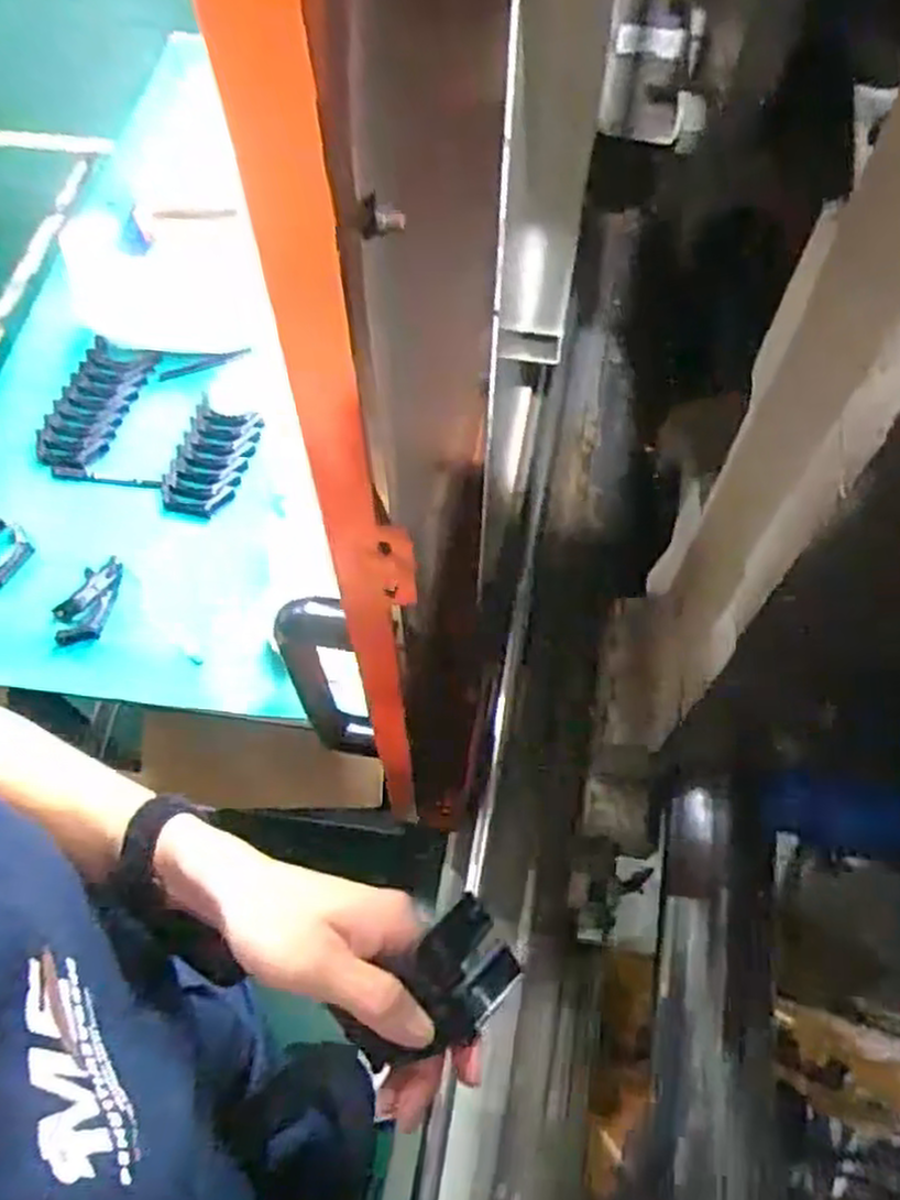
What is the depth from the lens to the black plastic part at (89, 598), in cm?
95.3
